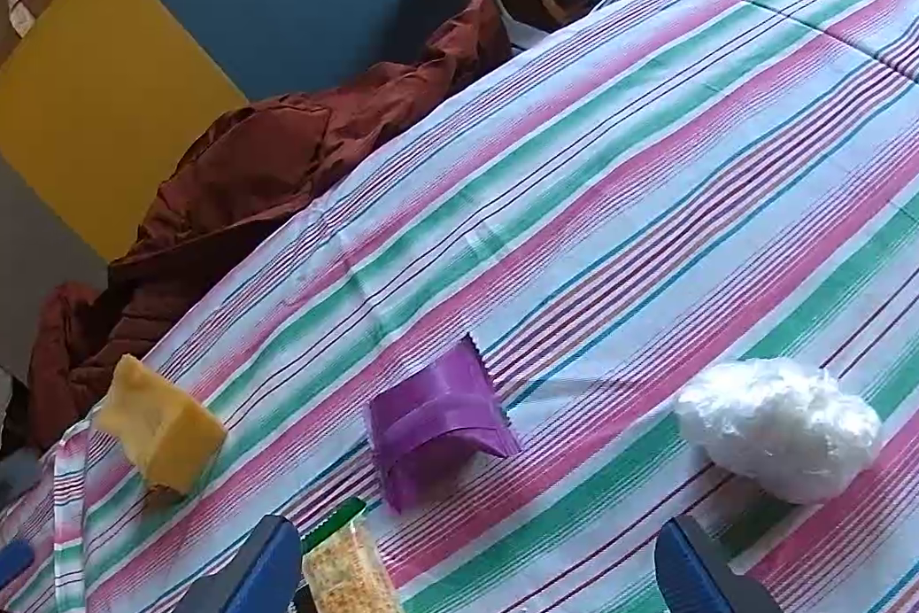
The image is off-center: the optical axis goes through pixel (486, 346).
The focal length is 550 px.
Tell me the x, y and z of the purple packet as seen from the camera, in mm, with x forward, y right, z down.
(199, -13, 19)
